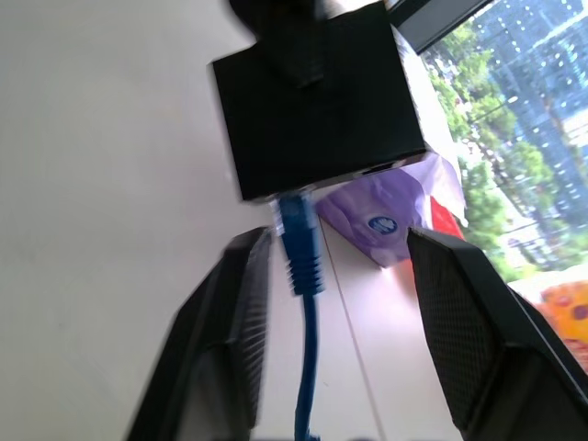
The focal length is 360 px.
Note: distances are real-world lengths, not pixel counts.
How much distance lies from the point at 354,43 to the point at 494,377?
89 millimetres

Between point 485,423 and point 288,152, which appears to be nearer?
point 485,423

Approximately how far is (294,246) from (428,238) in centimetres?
4.0

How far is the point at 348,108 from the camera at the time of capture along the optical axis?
0.103 meters

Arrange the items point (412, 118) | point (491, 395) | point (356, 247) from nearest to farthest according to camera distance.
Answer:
point (491, 395) < point (412, 118) < point (356, 247)

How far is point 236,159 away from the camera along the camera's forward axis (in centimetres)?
10.7

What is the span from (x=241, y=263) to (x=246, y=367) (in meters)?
0.023

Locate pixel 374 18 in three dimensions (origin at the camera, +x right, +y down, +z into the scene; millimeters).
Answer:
(24, -58, 103)

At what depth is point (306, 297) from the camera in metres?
0.110

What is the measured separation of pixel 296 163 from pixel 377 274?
11.83 inches

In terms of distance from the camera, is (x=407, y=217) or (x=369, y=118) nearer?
(x=369, y=118)

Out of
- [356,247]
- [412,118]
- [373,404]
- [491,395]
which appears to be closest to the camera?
[491,395]

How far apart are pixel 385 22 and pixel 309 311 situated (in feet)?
0.286

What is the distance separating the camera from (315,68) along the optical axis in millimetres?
103

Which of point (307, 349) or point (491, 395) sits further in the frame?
point (307, 349)

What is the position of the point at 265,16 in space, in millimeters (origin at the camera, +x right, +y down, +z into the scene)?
(-7, -58, 103)

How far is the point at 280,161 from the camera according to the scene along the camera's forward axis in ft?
0.346

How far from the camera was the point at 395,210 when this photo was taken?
0.339 meters

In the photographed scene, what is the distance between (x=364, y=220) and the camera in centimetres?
35.5

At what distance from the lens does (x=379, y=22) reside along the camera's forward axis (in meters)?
0.102

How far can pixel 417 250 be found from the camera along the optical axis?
0.320 feet

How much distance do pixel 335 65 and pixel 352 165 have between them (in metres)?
0.029

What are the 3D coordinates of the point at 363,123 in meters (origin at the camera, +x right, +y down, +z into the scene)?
(0.021, -0.027, 0.101)
